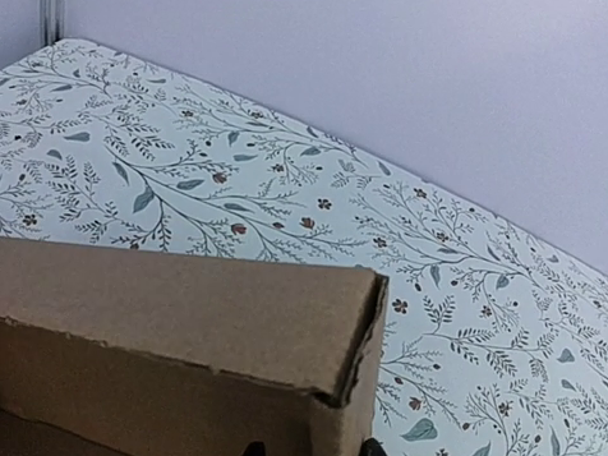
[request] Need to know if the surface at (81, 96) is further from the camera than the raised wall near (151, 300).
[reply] Yes
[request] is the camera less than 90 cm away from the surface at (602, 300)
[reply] Yes
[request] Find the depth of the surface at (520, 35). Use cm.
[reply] 42.2 cm
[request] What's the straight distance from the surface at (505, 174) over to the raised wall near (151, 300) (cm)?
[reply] 54.2 cm
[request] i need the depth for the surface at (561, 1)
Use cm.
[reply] 38.0 cm
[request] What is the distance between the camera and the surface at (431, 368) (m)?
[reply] 0.364 m
